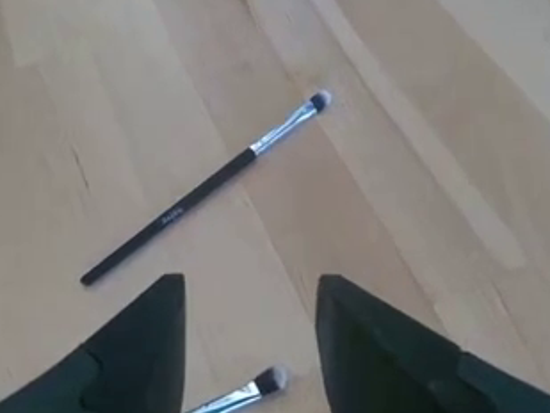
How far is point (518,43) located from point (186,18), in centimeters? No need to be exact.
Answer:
~18 centimeters
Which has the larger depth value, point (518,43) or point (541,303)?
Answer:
My answer is point (518,43).
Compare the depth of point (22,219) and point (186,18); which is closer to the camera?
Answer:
Point (22,219), it seems.
